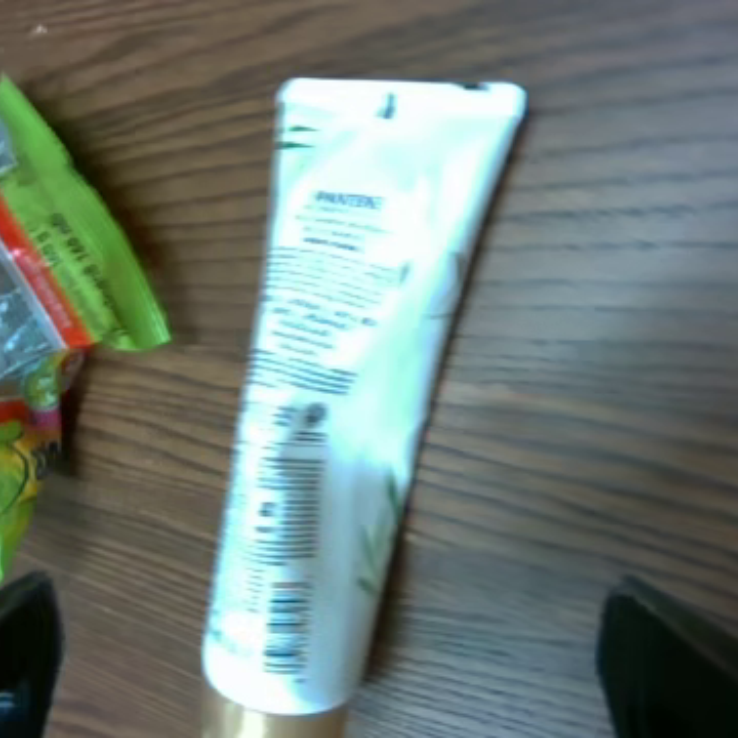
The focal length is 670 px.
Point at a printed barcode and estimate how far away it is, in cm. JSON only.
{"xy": [288, 601], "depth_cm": 18.4}
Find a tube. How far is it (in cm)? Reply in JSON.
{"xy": [394, 146], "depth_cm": 19.3}
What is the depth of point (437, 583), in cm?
21.7
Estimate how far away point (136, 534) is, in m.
0.274
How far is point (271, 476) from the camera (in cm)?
18.2
